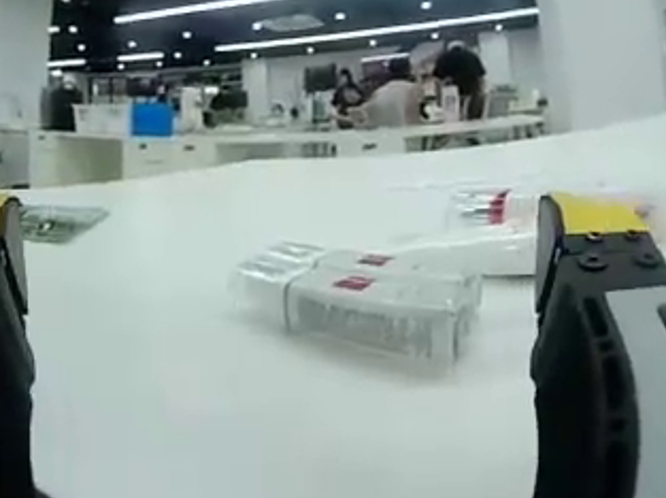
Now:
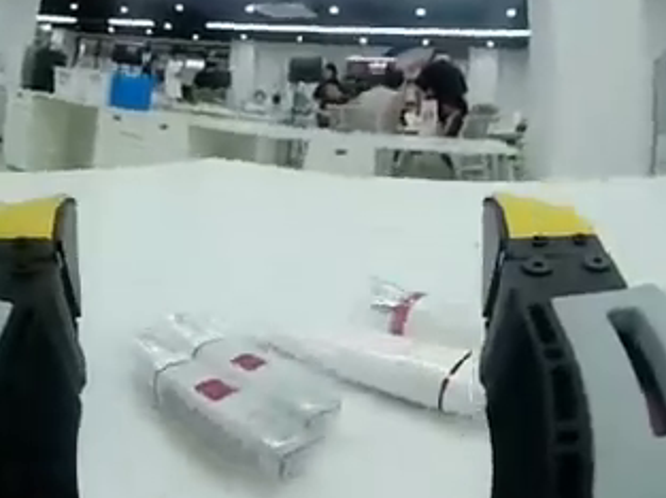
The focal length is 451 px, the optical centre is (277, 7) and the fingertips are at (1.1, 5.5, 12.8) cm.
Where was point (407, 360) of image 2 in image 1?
[525, 236]
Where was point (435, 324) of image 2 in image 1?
[529, 213]
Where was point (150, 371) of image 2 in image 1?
[273, 293]
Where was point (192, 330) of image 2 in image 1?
[300, 254]
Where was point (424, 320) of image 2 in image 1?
[519, 204]
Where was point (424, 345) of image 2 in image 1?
[530, 223]
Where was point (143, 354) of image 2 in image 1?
[257, 281]
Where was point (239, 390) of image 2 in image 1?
[376, 282]
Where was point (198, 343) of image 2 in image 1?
[313, 260]
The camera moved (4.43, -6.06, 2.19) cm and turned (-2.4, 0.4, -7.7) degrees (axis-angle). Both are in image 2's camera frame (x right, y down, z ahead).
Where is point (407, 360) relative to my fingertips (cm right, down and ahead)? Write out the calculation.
Same point in image 1: (525, 236)
Lens distortion: too large to triangulate
Depth by eye ≈ 19.0 cm
Right of the camera ≈ 7.4 cm
Down from the camera ≈ 20.1 cm
From the fingertips = (right, down, depth) - fingertips = (7.4, 20.1, 19.0) - (1.1, 5.5, 12.8) = (6.3, 14.6, 6.2) cm
Between the fingers? no
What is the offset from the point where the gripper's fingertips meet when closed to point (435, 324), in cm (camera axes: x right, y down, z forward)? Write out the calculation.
Same point in image 1: (529, 213)
Lens distortion: too large to triangulate
Depth by eye ≈ 23.7 cm
Right of the camera ≈ 10.8 cm
Down from the camera ≈ 21.6 cm
From the fingertips = (right, down, depth) - fingertips = (10.8, 21.6, 23.7) - (1.1, 5.5, 12.8) = (9.7, 16.1, 10.9) cm
Between the fingers? no
